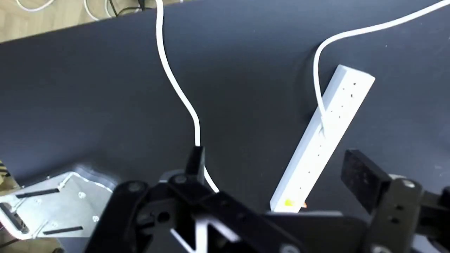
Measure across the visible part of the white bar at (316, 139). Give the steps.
Actual size ~ 6.2 cm
Edge pixels: (304, 133), (334, 150)
Size in pixels = sqrt((334 - 304)**2 + (150 - 133)**2) = 34 px
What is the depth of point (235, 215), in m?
0.086
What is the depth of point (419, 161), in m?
0.524
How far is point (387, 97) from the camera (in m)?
0.461
